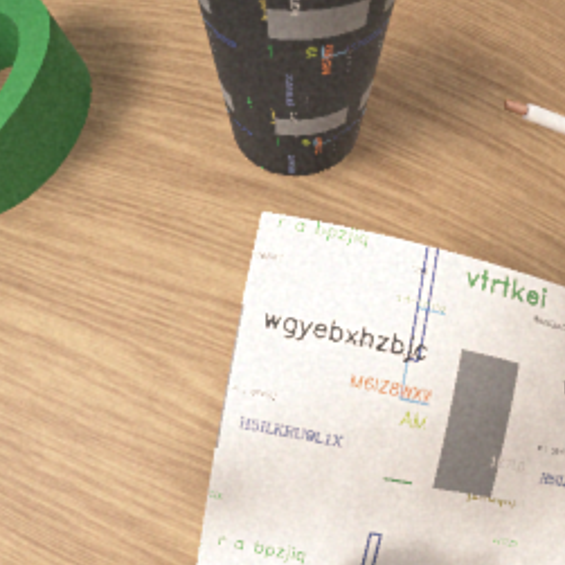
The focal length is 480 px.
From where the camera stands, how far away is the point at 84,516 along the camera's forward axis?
6.87 inches

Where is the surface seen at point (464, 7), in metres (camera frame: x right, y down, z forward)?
(0.091, -0.152, 0.217)

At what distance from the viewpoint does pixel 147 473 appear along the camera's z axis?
0.582 feet

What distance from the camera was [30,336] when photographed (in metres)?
0.190

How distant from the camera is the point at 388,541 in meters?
0.142

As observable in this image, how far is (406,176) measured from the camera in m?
0.198

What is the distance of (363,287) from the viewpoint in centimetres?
15.9

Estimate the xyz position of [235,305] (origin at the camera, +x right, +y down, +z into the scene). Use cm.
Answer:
(-1.9, 0.9, 18.9)

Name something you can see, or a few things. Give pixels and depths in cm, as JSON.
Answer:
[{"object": "book", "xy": [395, 476], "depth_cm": 14.7}, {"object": "plug", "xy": [543, 118], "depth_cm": 19.5}]

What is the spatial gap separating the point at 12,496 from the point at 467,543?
195 mm

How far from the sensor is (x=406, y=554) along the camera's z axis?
0.141 m

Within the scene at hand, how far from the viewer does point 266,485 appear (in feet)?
0.484
